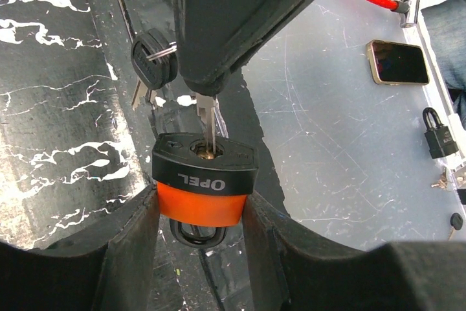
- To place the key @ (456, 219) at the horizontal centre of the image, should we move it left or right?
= left
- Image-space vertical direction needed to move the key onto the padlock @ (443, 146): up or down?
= up
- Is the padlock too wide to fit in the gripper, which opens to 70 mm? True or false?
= false
